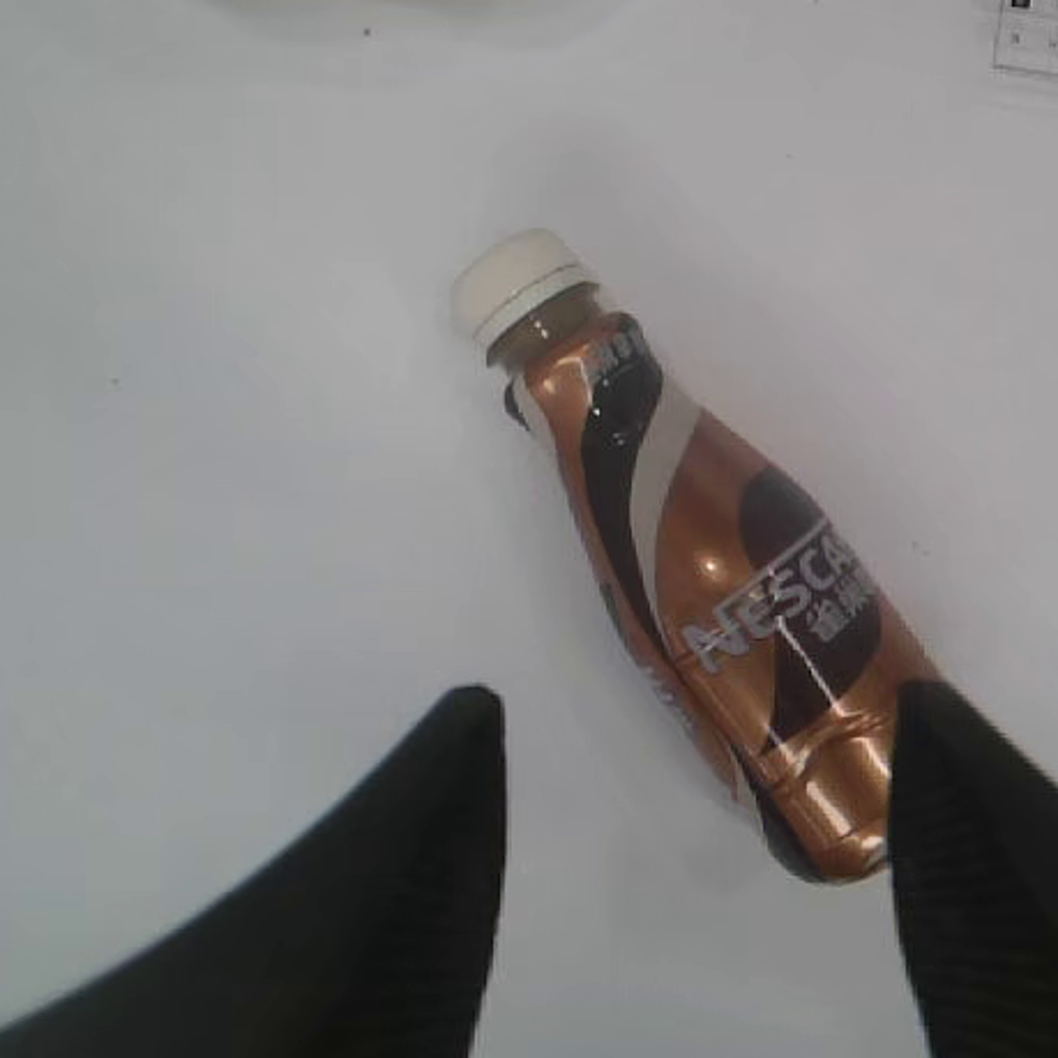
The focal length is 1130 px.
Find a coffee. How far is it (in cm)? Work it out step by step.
Pixel: (708, 632)
Endpoints: (610, 614), (796, 482)
Size in pixels = √((796 − 610)² + (614 − 482)²) = 228 px
Actual size ≈ 5.3 cm
Depth = focal length × actual size ÷ size in pixels = 1130 × 5.3 ÷ 228 = 26.3 cm
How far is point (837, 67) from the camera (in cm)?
30.2
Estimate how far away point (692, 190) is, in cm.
30.0
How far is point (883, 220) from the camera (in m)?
0.30
